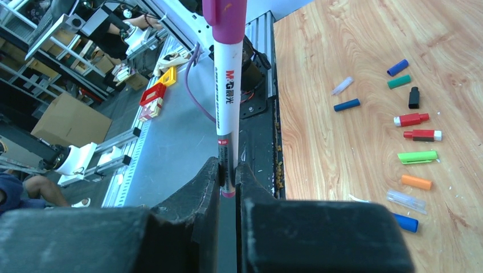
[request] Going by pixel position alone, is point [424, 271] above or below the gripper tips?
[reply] below
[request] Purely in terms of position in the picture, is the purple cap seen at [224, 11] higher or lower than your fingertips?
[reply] higher
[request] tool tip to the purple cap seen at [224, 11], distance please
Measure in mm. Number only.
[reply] 94
